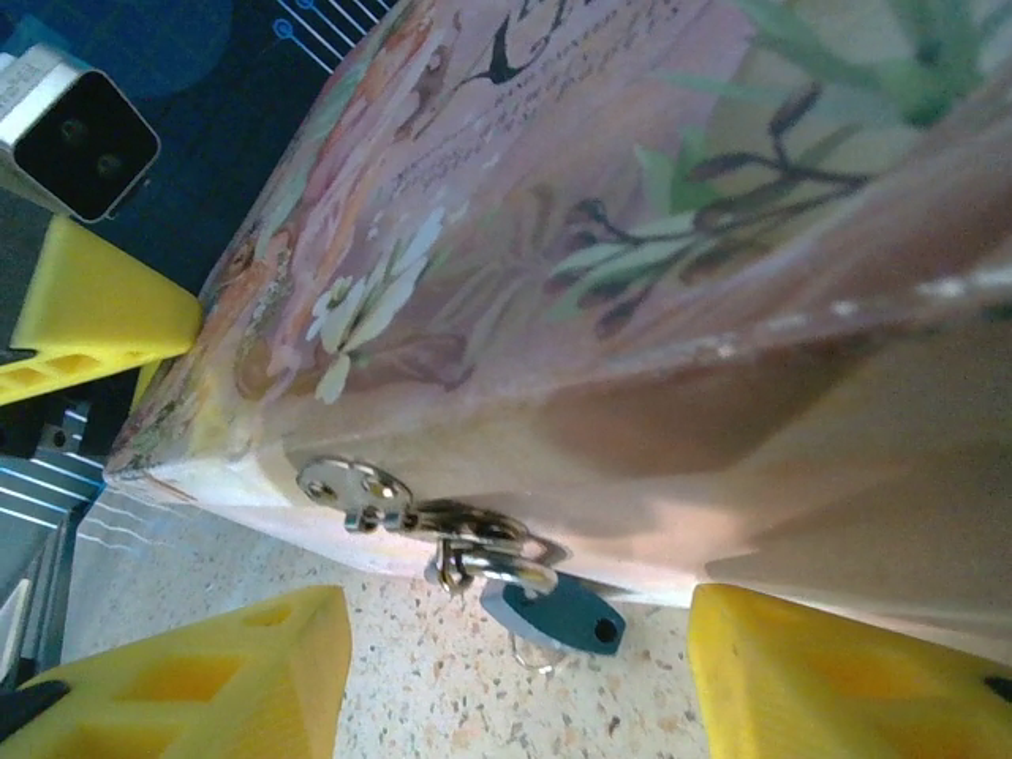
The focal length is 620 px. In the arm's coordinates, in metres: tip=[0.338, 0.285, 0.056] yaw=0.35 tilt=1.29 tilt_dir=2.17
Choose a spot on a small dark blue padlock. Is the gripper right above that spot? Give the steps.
Small dark blue padlock: pixel (571, 617)
Spot straight below the gripper: (674, 687)
Offset right in the picture ≈ -0.008 m
Offset up in the picture ≈ 0.009 m
Picture right, in the arm's axes = (cos(yaw), sin(yaw)) = (cos(0.35), sin(0.35)) = (0.939, 0.343)
Picture up, in the arm's axes = (-sin(yaw), cos(yaw)) = (-0.343, 0.939)
Move = offset right · picture right + offset up · picture up = -0.008 · (0.939, 0.343) + 0.009 · (-0.343, 0.939) = (-0.011, 0.006) m
New position = tip + move = (0.338, 0.285) + (-0.011, 0.006) = (0.327, 0.291) m
Length of the move = √((-0.011)² + 0.006²) = 0.013 m
Lined up (within 0.02 m)? 0.013 < 0.02, so yes
